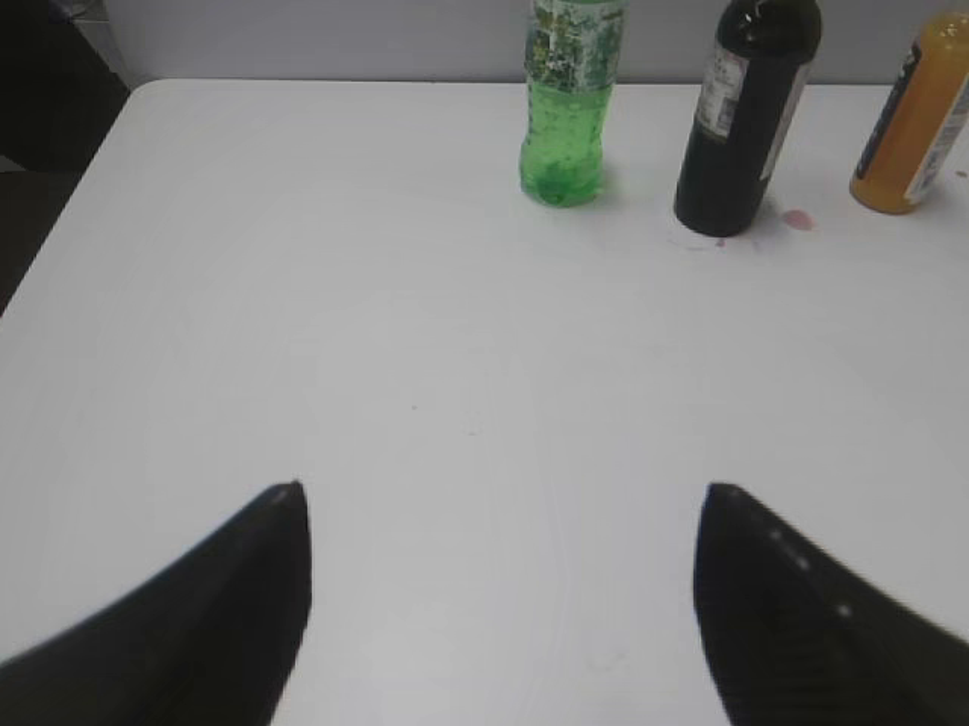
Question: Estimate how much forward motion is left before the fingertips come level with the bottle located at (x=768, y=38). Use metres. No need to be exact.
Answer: about 0.37 metres

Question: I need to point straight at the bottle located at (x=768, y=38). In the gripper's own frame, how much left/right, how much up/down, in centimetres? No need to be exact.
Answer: right by 16 centimetres and up by 8 centimetres

